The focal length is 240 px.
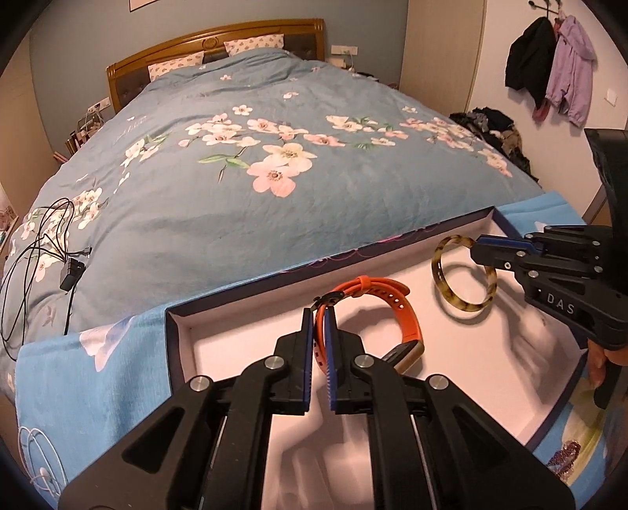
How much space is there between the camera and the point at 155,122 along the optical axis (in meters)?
0.534

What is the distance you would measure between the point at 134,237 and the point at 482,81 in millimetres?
2068

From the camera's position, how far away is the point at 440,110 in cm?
161.5

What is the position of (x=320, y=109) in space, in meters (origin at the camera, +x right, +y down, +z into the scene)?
(0.011, -0.468, 0.689)

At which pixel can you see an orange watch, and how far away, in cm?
(408,314), 13.4 cm

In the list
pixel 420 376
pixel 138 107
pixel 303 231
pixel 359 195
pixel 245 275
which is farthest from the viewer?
pixel 138 107

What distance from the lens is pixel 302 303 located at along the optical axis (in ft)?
0.522

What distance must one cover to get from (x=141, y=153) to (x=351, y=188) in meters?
0.485

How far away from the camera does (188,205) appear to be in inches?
11.68

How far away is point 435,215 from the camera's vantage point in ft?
1.216

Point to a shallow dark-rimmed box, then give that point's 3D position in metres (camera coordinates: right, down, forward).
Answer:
[393,240], at (0.053, -0.009, 0.161)

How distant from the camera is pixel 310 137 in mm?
474

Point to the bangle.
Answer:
(440, 271)

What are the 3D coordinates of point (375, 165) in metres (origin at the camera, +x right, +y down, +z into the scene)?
(0.105, -0.155, 0.402)

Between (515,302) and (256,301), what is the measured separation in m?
0.217

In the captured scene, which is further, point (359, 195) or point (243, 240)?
point (359, 195)

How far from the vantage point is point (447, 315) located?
0.511 ft

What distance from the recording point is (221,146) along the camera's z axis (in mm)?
380

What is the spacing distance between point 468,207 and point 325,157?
0.284 meters

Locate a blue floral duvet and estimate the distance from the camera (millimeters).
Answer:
(275,196), 324 millimeters

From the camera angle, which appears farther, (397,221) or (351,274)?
(397,221)
